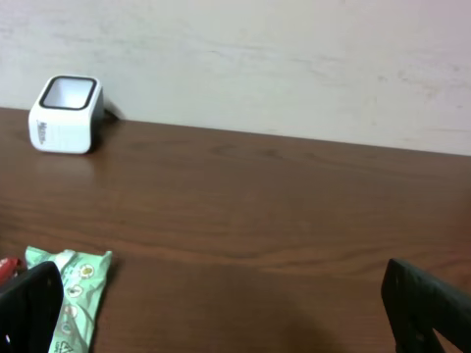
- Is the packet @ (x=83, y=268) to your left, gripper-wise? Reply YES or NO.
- YES.
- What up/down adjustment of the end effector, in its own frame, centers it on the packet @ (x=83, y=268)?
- Shift 0.106 meters down.
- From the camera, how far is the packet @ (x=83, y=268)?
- Estimated at 0.260 meters.
